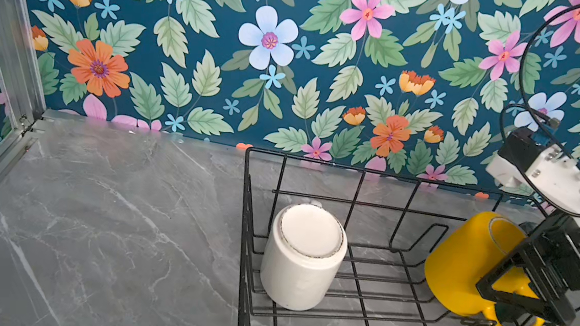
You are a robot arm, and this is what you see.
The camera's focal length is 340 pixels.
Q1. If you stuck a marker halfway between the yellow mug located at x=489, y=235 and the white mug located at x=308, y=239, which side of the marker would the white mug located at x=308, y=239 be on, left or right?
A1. Left

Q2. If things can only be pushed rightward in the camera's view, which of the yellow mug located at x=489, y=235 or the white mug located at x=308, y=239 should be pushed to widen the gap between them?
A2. The yellow mug

